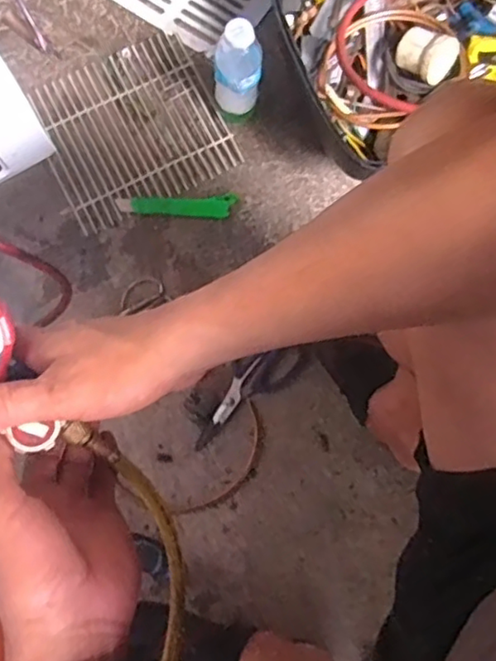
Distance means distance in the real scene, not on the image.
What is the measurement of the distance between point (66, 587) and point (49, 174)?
24.06 inches

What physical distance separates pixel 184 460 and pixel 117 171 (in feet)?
1.27

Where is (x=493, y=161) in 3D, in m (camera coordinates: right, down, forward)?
(0.103, -0.072, 0.255)

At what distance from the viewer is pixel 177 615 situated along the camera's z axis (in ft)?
1.57

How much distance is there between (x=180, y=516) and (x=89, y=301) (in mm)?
292

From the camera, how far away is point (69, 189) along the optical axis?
79.1 cm

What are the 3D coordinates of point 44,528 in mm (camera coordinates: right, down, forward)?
(-103, 99, 317)

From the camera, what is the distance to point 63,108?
0.79 metres

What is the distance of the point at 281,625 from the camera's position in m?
0.75

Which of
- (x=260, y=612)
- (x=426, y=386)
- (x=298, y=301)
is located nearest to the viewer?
(x=298, y=301)

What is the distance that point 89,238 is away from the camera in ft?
2.61

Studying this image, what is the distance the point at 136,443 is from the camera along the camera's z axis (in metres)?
0.77

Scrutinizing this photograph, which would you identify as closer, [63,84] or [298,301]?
[298,301]

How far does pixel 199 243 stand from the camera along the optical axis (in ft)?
2.63

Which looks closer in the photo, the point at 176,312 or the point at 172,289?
the point at 176,312

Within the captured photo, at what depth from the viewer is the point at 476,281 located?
0.895ft

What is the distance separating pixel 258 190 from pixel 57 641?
62.6 cm

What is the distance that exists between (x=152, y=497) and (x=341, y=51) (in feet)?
1.84

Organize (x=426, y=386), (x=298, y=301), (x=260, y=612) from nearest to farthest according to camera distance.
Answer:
1. (x=298, y=301)
2. (x=426, y=386)
3. (x=260, y=612)

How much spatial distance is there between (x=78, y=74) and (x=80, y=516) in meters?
0.65

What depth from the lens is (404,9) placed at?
0.79m

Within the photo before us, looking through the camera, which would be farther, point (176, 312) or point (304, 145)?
point (304, 145)

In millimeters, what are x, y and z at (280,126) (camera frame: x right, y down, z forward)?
(44, -286, 832)
